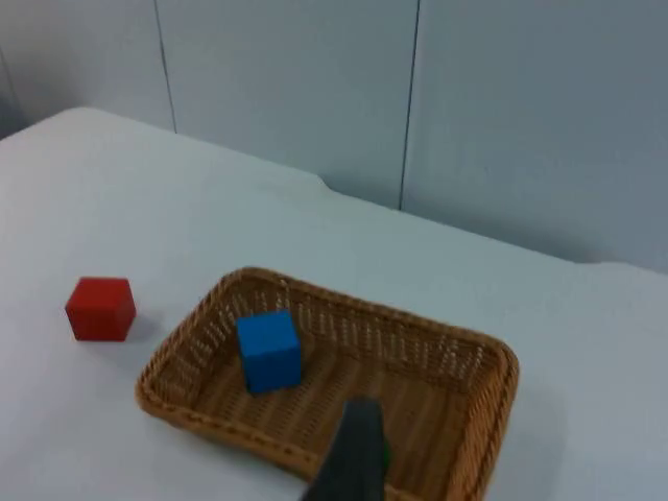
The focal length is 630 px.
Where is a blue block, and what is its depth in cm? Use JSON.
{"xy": [269, 347], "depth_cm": 55.2}
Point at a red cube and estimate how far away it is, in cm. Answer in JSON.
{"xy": [100, 310], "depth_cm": 62.5}
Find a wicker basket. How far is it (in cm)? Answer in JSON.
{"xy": [442, 380], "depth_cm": 59.1}
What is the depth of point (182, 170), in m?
0.939
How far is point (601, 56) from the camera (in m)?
0.659
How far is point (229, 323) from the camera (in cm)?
63.2
